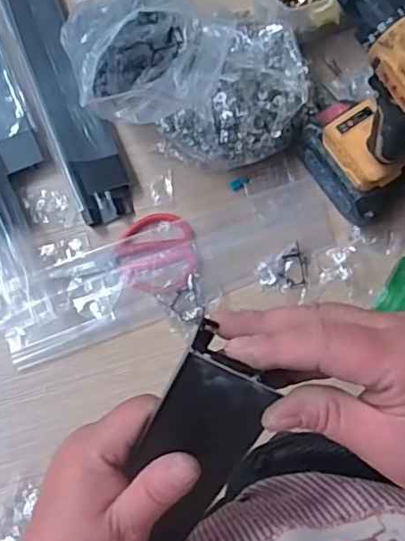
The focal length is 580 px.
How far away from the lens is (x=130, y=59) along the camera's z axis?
628 mm

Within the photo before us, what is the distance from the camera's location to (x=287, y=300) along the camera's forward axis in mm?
644

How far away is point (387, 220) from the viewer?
2.168ft

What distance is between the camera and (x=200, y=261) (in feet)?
2.13

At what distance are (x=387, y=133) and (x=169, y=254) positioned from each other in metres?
0.27

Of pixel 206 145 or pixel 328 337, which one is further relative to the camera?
pixel 206 145

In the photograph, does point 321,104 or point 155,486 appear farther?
point 321,104

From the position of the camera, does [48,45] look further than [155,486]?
Yes

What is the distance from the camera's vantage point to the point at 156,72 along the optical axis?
0.62 m

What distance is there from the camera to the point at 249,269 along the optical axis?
645mm

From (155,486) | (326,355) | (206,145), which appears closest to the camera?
(326,355)

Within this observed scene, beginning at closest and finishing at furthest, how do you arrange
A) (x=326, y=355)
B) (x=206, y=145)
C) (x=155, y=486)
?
1. (x=326, y=355)
2. (x=155, y=486)
3. (x=206, y=145)

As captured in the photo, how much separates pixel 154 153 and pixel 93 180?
0.08m

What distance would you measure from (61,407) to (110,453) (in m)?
0.35

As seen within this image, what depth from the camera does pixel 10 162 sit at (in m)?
0.66

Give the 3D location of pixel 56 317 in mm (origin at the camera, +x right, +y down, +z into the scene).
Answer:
(-155, 49, 631)

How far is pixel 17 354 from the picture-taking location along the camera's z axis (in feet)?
2.11

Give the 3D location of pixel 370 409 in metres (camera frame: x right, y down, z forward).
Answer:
(0.073, 0.060, 0.250)

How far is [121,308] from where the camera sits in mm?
639

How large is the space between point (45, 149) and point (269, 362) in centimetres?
50.1

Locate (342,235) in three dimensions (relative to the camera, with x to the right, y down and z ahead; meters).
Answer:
(0.162, -0.041, 0.660)

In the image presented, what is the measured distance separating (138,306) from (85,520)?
0.36 m

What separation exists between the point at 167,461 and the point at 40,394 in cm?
39.3
